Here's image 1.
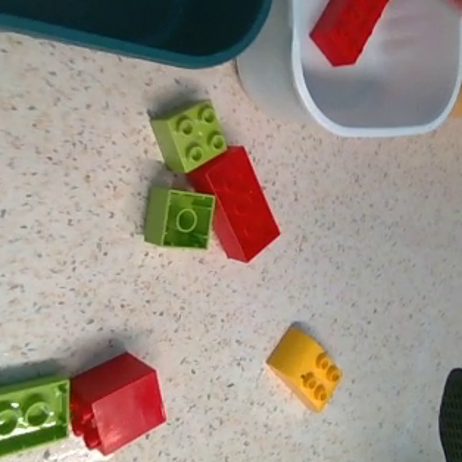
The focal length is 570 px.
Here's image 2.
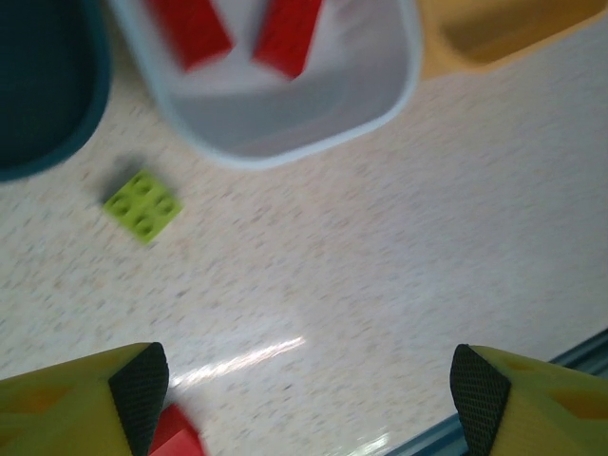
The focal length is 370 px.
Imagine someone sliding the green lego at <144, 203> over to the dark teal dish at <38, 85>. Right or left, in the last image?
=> left
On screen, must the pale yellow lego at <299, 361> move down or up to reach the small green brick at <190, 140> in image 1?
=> up
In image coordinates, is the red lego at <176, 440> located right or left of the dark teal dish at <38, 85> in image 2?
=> right
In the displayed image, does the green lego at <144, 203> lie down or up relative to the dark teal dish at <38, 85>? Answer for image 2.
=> down
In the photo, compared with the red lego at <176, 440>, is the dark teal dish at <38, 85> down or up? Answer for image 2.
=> up
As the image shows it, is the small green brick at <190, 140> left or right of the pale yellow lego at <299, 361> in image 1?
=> left
